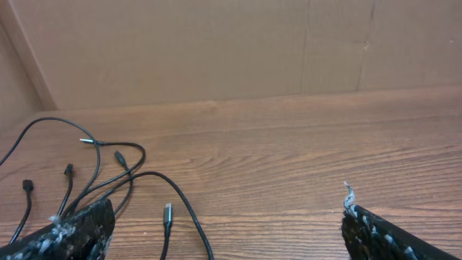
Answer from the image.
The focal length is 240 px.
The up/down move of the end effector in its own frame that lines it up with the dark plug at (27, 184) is 17 cm down.
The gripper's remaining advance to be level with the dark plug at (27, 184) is 22 cm.
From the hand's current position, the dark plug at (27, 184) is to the left.
